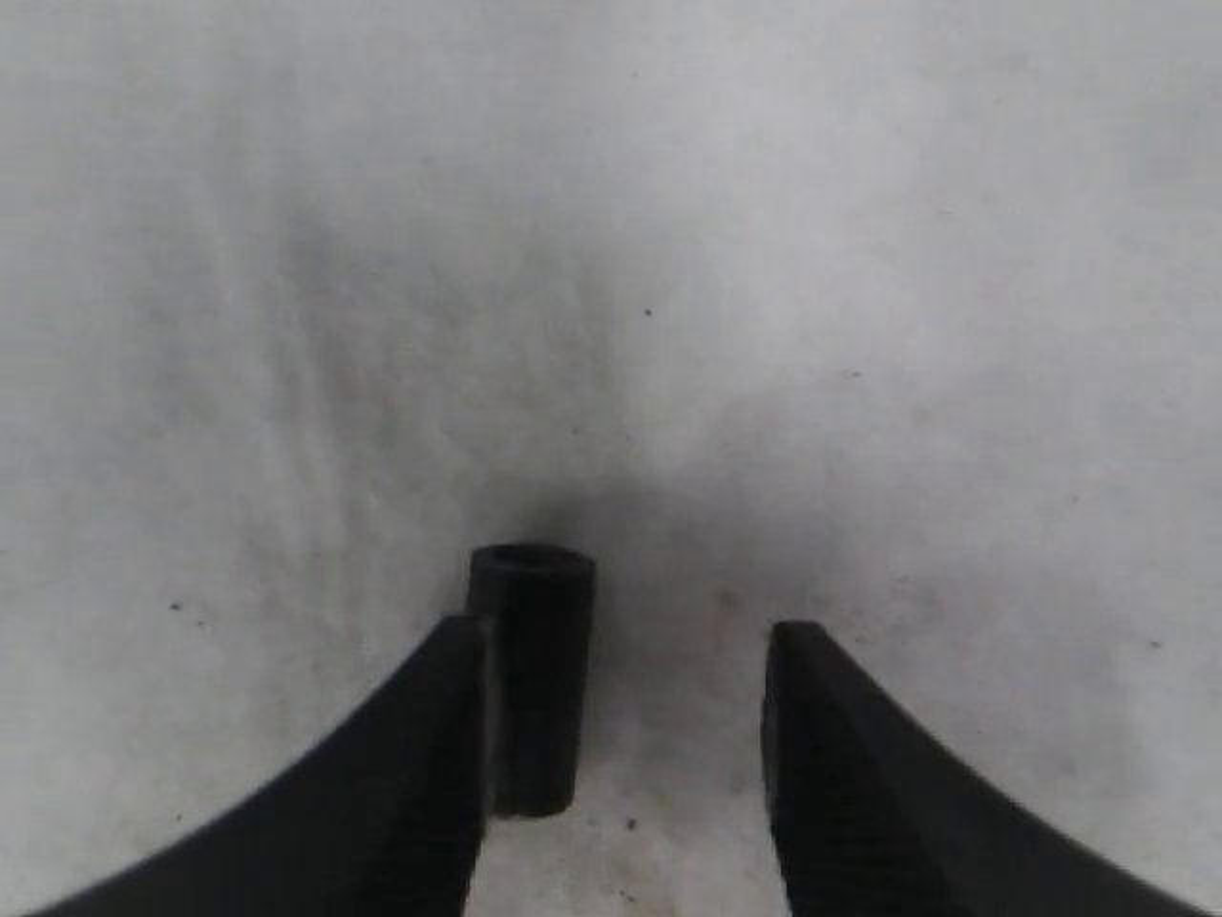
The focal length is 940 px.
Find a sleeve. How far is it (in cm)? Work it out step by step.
Location: (531, 669)
Endpoints: (518, 815), (534, 543)
Span in pixels = sqrt((534 - 518)**2 + (815 - 543)**2) = 272 px
Physical span ~ 3.6 cm
Depth = focal length * physical span / span in pixels = 940 * 3.6 / 272 = 12.4 cm
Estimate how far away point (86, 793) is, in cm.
14.1
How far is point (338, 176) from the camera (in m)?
0.138
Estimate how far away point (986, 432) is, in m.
0.138
